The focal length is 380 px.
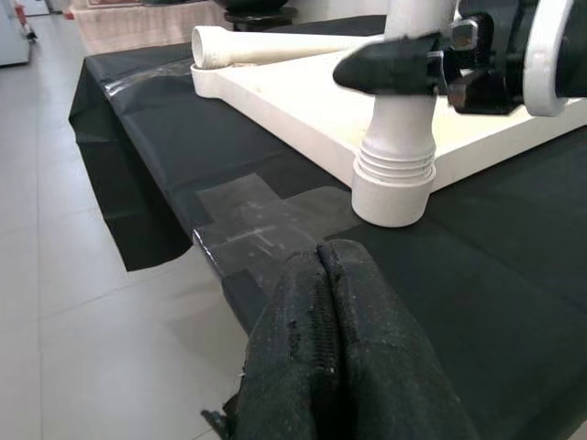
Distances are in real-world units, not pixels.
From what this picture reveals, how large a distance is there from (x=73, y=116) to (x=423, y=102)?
2.403 ft

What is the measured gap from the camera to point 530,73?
149 millimetres

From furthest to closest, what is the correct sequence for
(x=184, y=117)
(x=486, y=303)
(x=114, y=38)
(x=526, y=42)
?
(x=114, y=38), (x=184, y=117), (x=486, y=303), (x=526, y=42)

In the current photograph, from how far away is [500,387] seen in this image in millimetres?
166

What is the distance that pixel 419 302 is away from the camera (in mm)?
204

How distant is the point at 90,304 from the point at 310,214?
1.016m

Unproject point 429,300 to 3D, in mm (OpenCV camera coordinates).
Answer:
(74, 46, 206)

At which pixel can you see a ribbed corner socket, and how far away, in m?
(395, 178), 0.229 m

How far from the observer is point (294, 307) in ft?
0.223

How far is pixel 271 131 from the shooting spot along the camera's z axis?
1.215 feet

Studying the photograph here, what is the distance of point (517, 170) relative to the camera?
0.308 m

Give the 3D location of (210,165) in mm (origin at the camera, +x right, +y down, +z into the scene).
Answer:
(-78, -48, 334)

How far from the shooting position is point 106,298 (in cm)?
106.7

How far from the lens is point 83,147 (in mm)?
748

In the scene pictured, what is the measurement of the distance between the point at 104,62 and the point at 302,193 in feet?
1.705

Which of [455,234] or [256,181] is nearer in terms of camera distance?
[455,234]

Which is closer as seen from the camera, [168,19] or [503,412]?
[503,412]

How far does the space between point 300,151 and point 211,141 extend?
3.79 inches
